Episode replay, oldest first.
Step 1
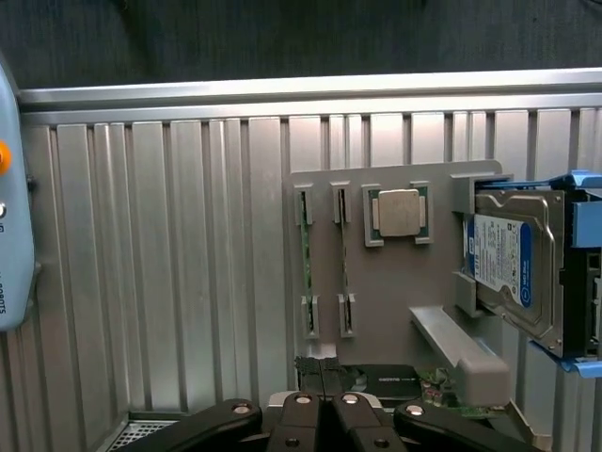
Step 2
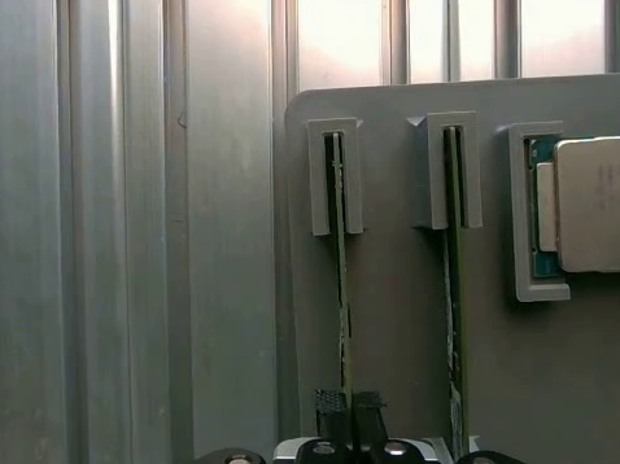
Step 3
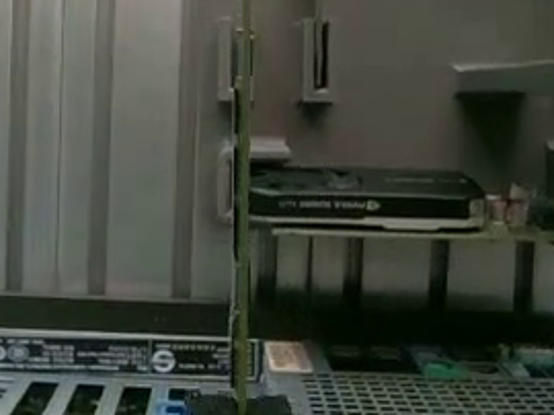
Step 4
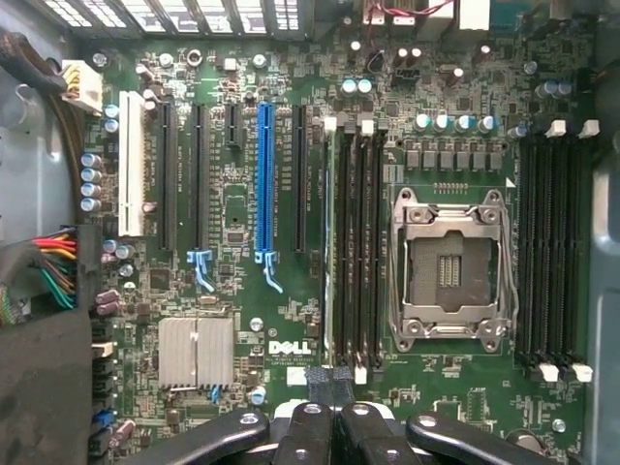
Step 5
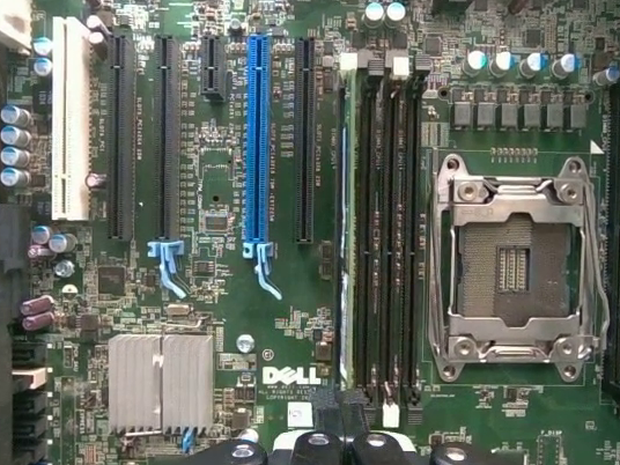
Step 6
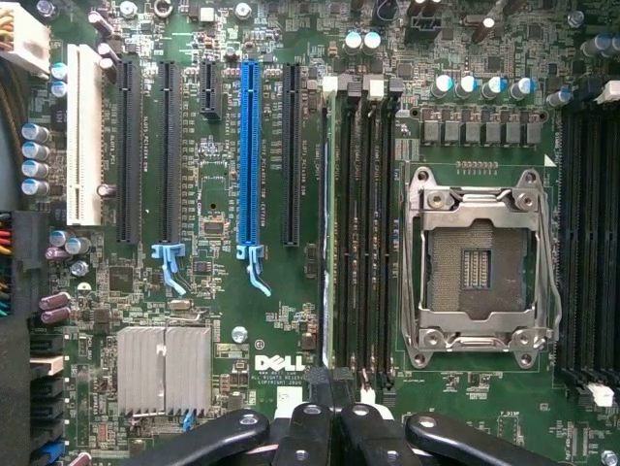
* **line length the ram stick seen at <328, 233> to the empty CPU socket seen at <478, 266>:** 8.2 centimeters
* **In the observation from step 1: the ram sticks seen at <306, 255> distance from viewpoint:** 35.6 centimeters
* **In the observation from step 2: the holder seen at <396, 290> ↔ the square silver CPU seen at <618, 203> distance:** 7.6 centimeters
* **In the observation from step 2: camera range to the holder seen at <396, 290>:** 17.7 centimeters
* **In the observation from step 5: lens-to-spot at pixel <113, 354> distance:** 19.9 centimeters
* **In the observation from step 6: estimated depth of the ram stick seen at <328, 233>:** 17.9 centimeters
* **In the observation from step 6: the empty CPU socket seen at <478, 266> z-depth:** 19.7 centimeters
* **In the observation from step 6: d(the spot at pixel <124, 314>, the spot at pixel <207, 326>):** 4.4 centimeters
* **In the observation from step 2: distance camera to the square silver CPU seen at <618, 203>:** 15.9 centimeters
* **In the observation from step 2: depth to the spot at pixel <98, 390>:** 19.2 centimeters
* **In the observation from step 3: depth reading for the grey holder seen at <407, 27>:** 36.8 centimeters
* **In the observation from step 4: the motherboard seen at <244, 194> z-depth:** 24.2 centimeters
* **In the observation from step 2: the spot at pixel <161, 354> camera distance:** 19.1 centimeters
